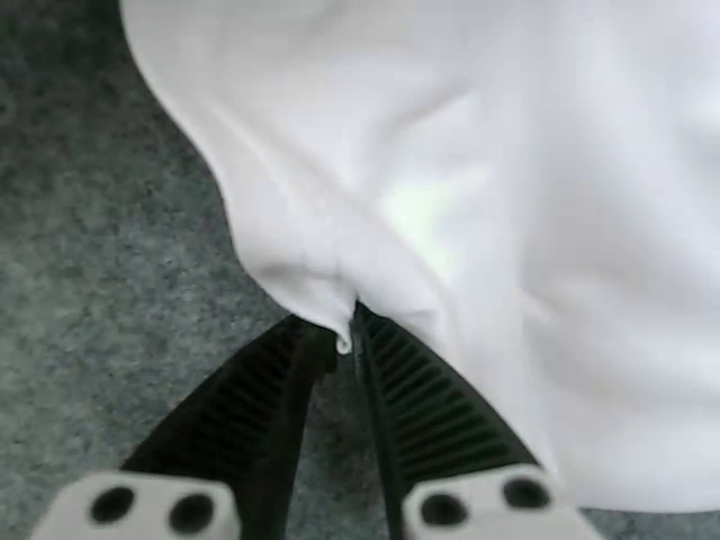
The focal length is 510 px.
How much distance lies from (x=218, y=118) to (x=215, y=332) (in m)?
0.048

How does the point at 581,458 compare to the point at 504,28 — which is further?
the point at 581,458

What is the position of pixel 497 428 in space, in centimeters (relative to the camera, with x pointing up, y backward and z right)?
(-2.9, -9.0, 2.5)

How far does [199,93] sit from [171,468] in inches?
2.74

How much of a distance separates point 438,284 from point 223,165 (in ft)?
0.181

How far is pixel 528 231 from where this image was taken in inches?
4.70

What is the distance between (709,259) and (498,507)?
8.8 cm

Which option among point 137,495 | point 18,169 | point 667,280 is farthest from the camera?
point 667,280

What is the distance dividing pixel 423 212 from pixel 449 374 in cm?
3.6

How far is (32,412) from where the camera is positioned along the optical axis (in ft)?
0.397

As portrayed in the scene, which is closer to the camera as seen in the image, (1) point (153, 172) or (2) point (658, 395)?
(1) point (153, 172)

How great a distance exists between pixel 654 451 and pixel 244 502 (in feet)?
0.394

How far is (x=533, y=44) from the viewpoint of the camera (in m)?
0.105

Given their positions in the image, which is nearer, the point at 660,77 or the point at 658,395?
the point at 660,77

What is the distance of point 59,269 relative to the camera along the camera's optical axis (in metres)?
0.110

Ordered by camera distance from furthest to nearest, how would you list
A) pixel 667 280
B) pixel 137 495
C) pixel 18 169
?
pixel 667 280 → pixel 18 169 → pixel 137 495

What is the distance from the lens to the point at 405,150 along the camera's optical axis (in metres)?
0.109

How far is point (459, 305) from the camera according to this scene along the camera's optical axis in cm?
12.3

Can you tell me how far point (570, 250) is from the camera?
0.399 ft

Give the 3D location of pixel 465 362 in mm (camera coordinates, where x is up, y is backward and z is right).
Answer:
(-25, -128, 28)

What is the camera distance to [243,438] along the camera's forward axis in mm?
91

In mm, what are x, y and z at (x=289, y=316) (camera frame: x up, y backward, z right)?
(-13, -119, -15)

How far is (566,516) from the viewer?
2.79 inches
